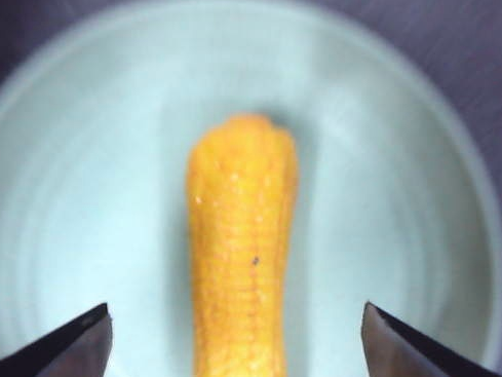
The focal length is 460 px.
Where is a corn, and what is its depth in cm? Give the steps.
Position in the image: (236, 326)
Edges: (192, 291), (283, 291)
Span in the image = 283 - 192 = 91 px
Actual span ≈ 3.2 cm
Distance = focal length * actual span / span in the image = 460 * 3.2 / 91 = 16.2 cm
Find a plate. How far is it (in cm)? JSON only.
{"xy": [36, 216], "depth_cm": 18.8}
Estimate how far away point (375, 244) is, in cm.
18.9
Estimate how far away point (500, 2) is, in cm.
19.5
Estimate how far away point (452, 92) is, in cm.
19.6
